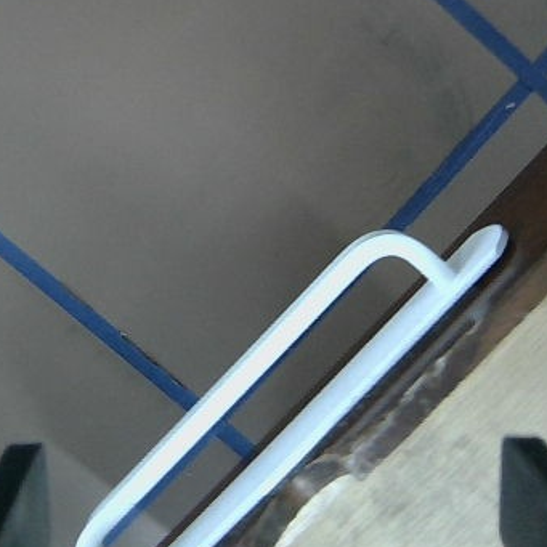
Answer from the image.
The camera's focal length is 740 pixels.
Operator: In the gripper's frame of reference, is the white bar handle up or down from the jaws' axis, and how much?
a) 0.02 meters down
b) 0.02 meters up
Robot: b)
Operator: How much more must the gripper move forward for its fingers to be level with the white bar handle?
a) 0.08 meters
b) 0.15 meters
Robot: a)
Operator: How should I move, left or right, to get my gripper in line with the white bar handle?
a) left
b) right
Robot: b)
